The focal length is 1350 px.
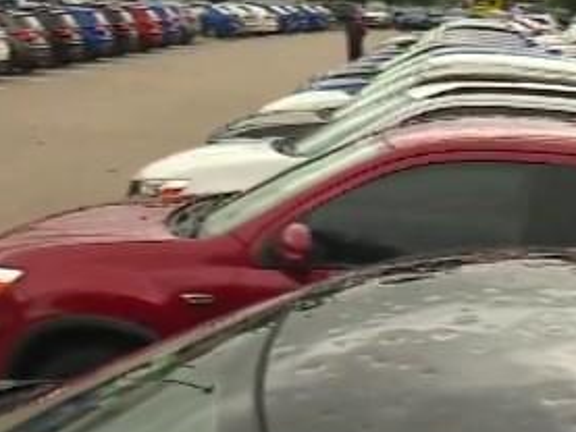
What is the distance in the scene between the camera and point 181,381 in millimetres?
2583

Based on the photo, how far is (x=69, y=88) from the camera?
27620 mm

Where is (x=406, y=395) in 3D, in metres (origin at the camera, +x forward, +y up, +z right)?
(2.09, -0.27, 0.18)

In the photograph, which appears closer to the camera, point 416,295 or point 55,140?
point 416,295

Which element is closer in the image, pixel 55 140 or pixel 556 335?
pixel 556 335

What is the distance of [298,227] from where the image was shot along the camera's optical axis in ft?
16.8

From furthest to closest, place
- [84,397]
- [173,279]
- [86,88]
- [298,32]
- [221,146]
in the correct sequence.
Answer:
[298,32] > [86,88] > [221,146] > [173,279] > [84,397]

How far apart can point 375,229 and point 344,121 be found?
413cm

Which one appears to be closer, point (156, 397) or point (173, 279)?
point (156, 397)

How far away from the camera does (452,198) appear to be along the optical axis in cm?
518

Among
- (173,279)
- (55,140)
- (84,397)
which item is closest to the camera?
(84,397)

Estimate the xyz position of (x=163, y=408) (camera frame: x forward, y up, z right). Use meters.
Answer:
(2.47, -0.35, -0.23)

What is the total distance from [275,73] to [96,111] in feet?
40.3

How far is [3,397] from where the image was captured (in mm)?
3557

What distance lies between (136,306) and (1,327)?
1.82 ft

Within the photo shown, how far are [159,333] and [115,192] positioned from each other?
850cm

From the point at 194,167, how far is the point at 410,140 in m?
3.45

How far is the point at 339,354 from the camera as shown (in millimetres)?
2318

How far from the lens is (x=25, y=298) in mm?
5112

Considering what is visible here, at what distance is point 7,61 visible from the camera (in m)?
28.9

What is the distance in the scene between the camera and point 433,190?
5.18 metres

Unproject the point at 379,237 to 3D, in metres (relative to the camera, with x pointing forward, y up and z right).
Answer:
(5.16, -0.08, 0.34)

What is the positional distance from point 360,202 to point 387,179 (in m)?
0.14
